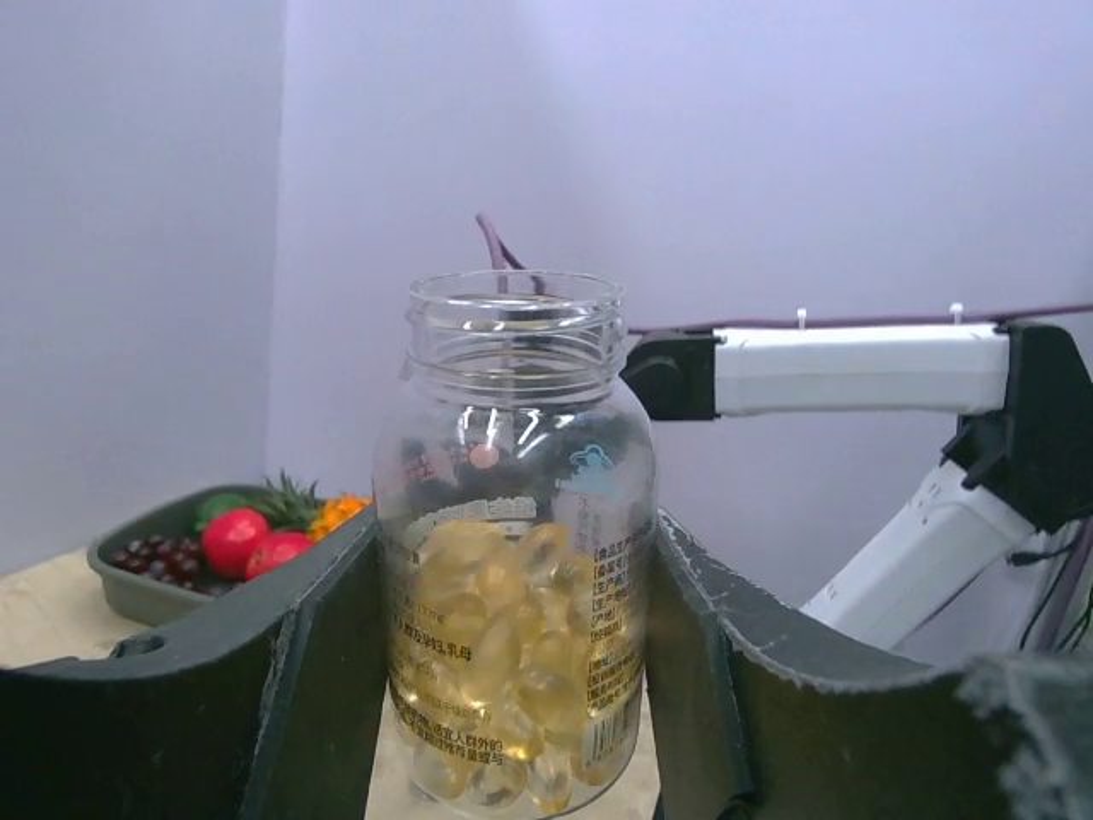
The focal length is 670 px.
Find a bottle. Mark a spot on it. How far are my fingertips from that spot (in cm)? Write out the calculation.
Where the fingertips would meet: pixel (520, 525), depth ≈ 14.8 cm
Bottle: pixel (514, 468), depth ≈ 10.2 cm
Ahead = object depth - fingertip depth = 10.2 - 14.8 = -4.6 cm
Right of the fingertips ≈ 0.2 cm
Down from the fingertips ≈ -1.6 cm
Straight-line distance = √(ahead² + right² + down²) = √((-4.6)² + 0.2² + (-1.6)²) = 4.9 cm
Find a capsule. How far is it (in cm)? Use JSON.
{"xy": [496, 786], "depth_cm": 10.9}
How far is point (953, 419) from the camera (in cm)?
71.0
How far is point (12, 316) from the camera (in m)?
0.65
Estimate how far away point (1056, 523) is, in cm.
41.1
